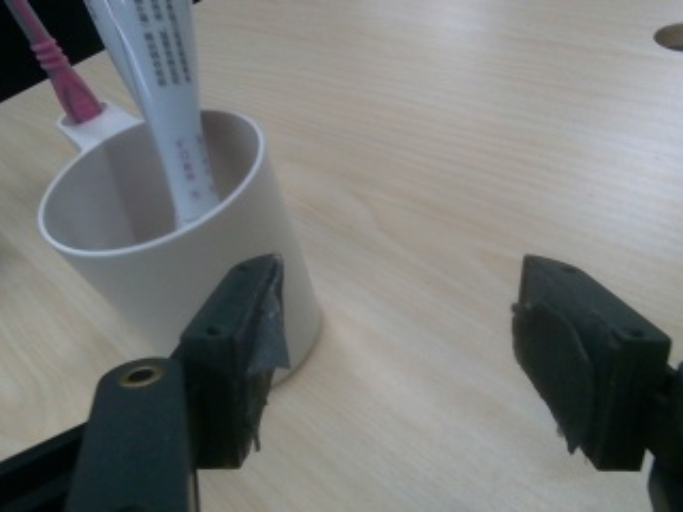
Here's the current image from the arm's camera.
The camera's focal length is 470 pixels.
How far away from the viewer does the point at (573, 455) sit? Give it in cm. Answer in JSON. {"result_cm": 16.0}
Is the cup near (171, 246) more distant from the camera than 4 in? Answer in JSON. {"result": true}
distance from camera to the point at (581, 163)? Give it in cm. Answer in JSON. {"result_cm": 25.9}
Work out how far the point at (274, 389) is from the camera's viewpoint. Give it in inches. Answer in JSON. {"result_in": 7.9}
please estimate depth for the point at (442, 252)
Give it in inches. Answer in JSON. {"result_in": 9.2}
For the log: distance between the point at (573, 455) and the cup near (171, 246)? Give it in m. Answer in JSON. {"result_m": 0.151}
